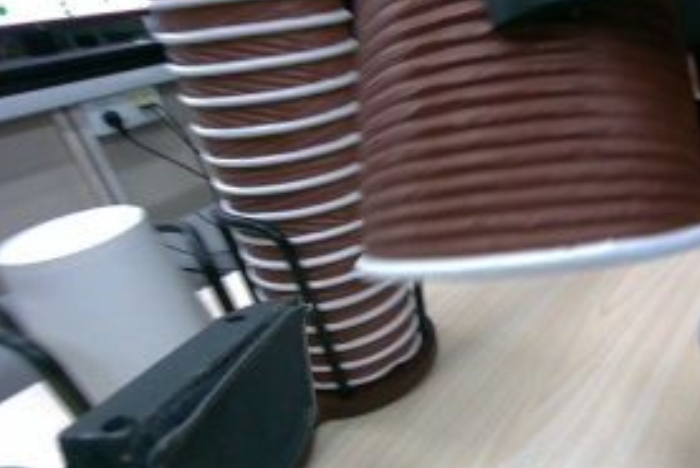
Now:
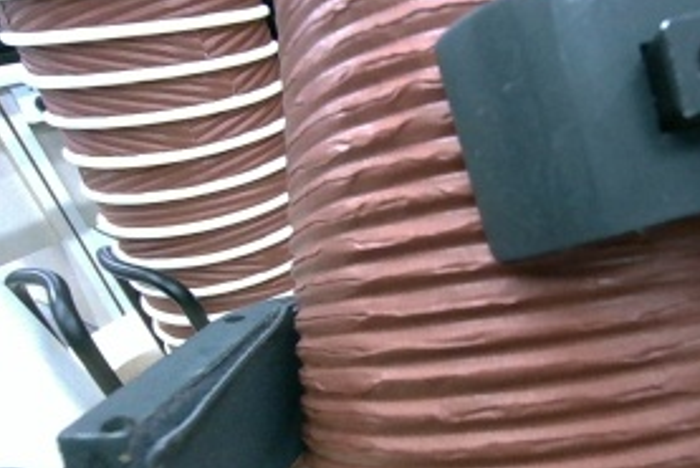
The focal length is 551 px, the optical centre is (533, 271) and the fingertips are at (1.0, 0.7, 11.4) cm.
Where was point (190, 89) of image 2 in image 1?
[294, 74]
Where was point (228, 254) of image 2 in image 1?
[317, 209]
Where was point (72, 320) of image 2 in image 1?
[205, 255]
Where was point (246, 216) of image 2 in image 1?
[331, 177]
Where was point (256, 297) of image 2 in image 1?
[336, 246]
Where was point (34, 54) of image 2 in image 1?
[183, 49]
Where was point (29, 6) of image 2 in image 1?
[180, 12]
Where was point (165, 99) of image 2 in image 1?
[275, 82]
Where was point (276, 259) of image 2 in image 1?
[352, 215]
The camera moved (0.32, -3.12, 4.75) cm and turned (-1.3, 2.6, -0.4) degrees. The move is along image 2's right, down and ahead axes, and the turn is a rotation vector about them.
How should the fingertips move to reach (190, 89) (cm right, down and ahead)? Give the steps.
Match in image 1: (294, 74)
Lens distortion: small
Without the rotation = (294, 74) rotated by (1.3, -2.6, 0.4) degrees = (263, 54)
Shift in x = 263 − 190 = 73 px
Pixels from centre = 263 − 533 = -270 px
Depth = (focal length × move right − pixels from centre × move ahead) / shift = (551 × 0.32 − (-270) × 4.75) / 73 = (176.32 − (-1282.5)) / 73 = 1458.82 / 73 = 20.0 cm
Right of the camera ≈ -12.6 cm
Down from the camera ≈ -6.7 cm
Offset = (right, down, depth) − fingertips = (-12.6, -6.7, 20.0) − (1.0, 0.7, 11.4) = (-13.6, -7.4, 8.6) cm
Would the fingertips close on that exact spot? no
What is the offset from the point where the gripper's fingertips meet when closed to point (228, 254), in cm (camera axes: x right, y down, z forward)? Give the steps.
Match in image 1: (317, 209)
Lens distortion: small
Without the rotation = (317, 209) rotated by (1.3, -2.6, 0.4) degrees = (287, 193)
Shift in y = 193 − 254 = -61 px
Pixels from centre = 193 − 271 = -78 px
Depth = (focal length × move down − pixels from centre × move ahead) / shift = (551 × (-3.12) − (-78) × 4.75) / (-61) = (-1719.12 − (-370.5)) / (-61) = -1348.62 / (-61) = 22.1 cm
Right of the camera = (x − centre x) × depth / focal length = (228 − 533) × 22.1 / 551 = -12.2 cm
Down from the camera = (y − centre y) × depth / focal length = (254 − 271) × 22.1 / 551 = -0.7 cm
Offset = (right, down, depth) − fingertips = (-12.2, -0.7, 22.1) − (1.0, 0.7, 11.4) = (-13.2, -1.4, 10.7) cm
Would the fingertips close on that exact spot? no
